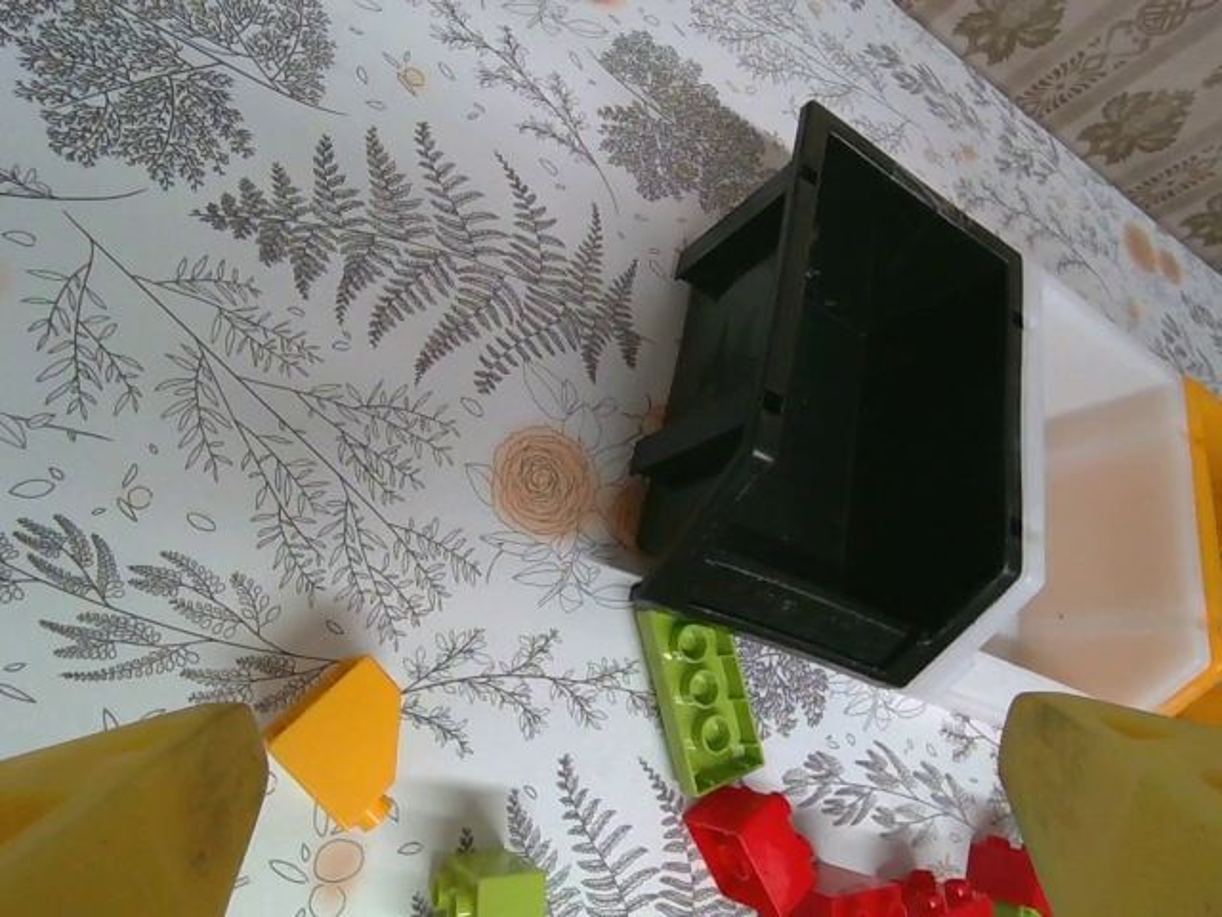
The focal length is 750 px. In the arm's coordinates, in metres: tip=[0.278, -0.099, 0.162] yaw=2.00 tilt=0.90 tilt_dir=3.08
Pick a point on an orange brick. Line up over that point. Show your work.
Orange brick: pixel (340, 736)
Spot straight below the gripper: (395, 718)
Offset right in the image ≈ -0.013 m
Offset up in the image ≈ -0.004 m
Image right, in the arm's axes = (cos(yaw), sin(yaw)) = (cos(2.00), sin(2.00)) = (-0.416, 0.909)
Image up, in the arm's axes = (-sin(yaw), cos(yaw)) = (-0.909, -0.416)
Move = offset right × image right + offset up × image up = -0.013 × (-0.416, 0.909) + (-0.004) × (-0.909, -0.416) = (0.009, -0.010) m
New position = tip + move = (0.278, -0.099) + (0.009, -0.010) = (0.287, -0.109) m
Distance to move = √(0.009² + (-0.010)²) = 0.013 m
Lined up before the move (within 0.02 m)? 0.013 < 0.02, so yes
